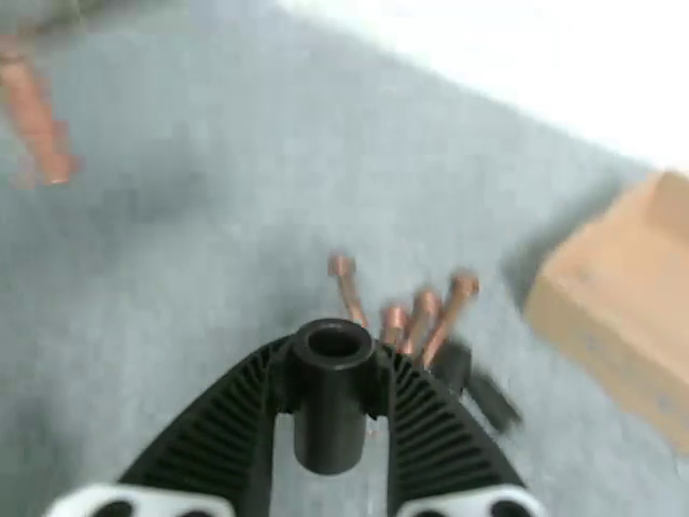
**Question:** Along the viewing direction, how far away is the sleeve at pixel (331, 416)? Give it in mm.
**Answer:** 115 mm

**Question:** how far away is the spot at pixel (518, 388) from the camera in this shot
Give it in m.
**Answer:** 0.286 m

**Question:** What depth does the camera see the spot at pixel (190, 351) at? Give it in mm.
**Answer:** 304 mm

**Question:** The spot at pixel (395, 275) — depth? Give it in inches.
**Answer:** 13.3 in

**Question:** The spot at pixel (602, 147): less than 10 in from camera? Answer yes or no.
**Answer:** No

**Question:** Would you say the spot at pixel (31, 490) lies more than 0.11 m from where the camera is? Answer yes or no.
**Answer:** Yes

